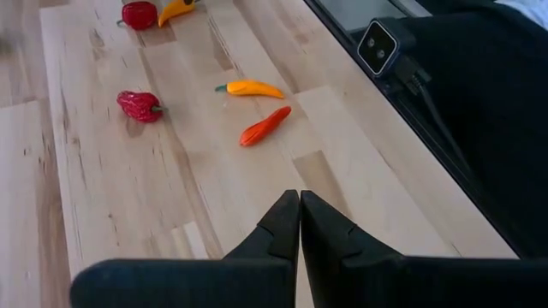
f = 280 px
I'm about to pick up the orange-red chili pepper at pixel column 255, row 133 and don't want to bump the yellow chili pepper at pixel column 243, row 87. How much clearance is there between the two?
roughly 2 cm

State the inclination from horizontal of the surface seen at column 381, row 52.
roughly 82 degrees

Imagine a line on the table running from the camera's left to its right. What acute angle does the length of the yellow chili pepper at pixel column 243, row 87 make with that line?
roughly 2 degrees

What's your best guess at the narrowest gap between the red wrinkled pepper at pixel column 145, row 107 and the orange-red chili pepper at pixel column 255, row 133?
roughly 8 cm

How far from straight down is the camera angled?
roughly 31 degrees

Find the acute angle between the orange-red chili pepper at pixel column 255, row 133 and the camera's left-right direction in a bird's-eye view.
roughly 38 degrees

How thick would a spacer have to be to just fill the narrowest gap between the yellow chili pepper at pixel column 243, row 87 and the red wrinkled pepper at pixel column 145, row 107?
roughly 5 cm

